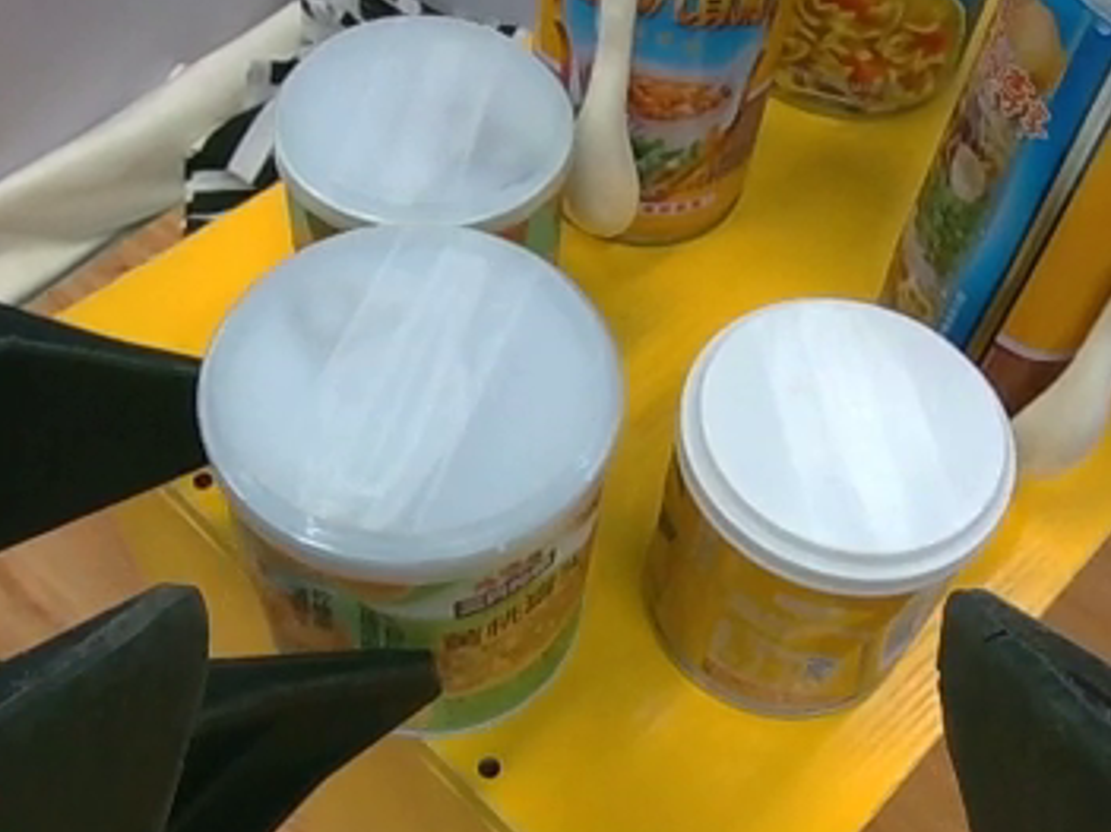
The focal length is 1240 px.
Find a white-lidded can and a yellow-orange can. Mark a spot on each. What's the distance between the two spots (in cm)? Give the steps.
White-lidded can: pixel (409, 387), depth ≈ 21.8 cm
Yellow-orange can: pixel (843, 466), depth ≈ 23.2 cm
Gap across the image ≈ 8.0 cm
Depth gap = 23.2 - 21.8 = 1.4 cm
Straight-line distance = sqrt(gap across the image^2 + depth gap^2) = sqrt(8.0^2 + 1.4^2) = 8.1 cm
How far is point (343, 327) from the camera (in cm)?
22.4
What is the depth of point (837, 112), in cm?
39.2
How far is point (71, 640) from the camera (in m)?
0.13
